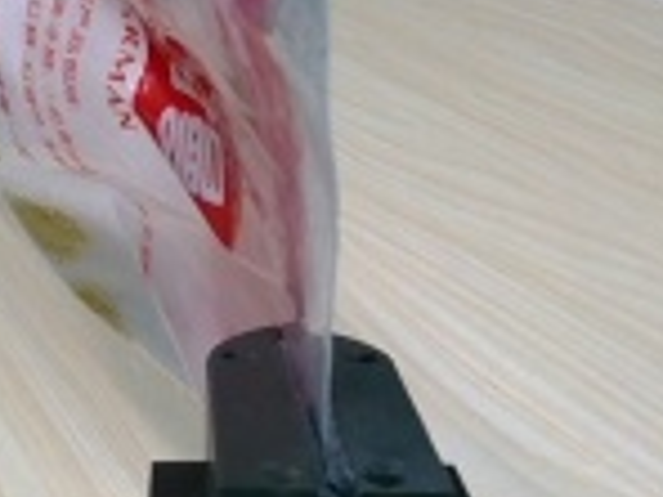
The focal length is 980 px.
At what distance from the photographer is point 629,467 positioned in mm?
315

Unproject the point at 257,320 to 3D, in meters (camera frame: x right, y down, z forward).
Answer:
(-0.009, 0.009, 0.118)

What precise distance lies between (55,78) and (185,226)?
35 millimetres

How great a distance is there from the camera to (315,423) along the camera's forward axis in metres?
0.090

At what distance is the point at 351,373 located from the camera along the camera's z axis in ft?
0.333

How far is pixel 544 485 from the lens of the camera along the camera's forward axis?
310 millimetres

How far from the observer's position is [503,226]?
433 mm

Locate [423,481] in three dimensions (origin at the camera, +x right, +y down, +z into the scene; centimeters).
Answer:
(0.7, 1.9, 8.0)

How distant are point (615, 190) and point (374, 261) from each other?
0.118 metres

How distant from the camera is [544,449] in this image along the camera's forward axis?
323 millimetres

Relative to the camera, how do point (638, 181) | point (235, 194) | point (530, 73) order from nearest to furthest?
point (235, 194), point (638, 181), point (530, 73)

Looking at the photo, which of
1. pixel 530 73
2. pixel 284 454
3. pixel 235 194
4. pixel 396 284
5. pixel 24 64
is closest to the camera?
pixel 284 454

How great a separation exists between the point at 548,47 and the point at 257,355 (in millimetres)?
511

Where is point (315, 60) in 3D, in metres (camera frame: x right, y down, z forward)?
(-0.002, -0.015, 0.082)

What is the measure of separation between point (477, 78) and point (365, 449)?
0.490 m

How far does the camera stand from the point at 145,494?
0.307m

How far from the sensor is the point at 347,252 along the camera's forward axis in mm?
421

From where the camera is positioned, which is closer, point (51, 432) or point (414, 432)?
point (414, 432)

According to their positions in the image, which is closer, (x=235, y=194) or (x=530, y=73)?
(x=235, y=194)

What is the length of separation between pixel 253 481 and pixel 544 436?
266 mm

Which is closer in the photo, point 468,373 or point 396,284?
point 468,373

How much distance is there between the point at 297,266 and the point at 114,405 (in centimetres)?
26.5

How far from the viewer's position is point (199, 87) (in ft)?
0.345
